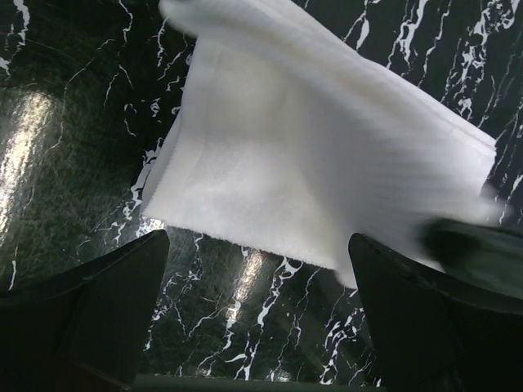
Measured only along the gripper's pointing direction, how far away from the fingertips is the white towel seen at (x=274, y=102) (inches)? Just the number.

5.1

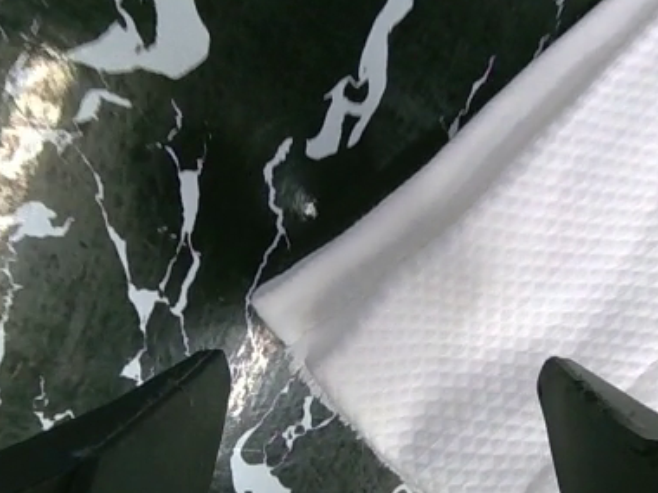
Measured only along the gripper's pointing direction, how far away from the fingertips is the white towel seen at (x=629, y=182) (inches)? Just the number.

2.4

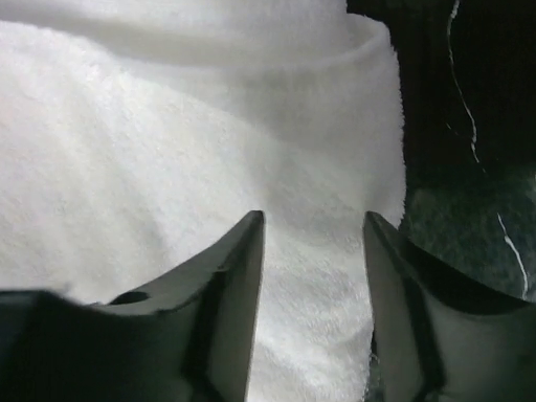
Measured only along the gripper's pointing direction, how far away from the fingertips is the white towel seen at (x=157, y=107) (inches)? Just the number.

1.6

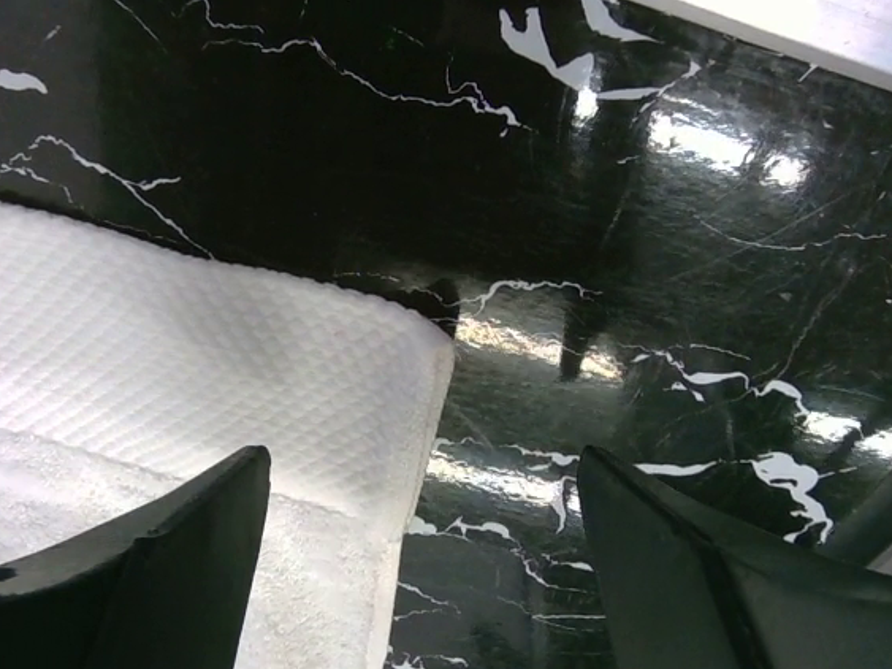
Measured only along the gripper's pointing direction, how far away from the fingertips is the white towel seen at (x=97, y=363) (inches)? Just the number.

1.4

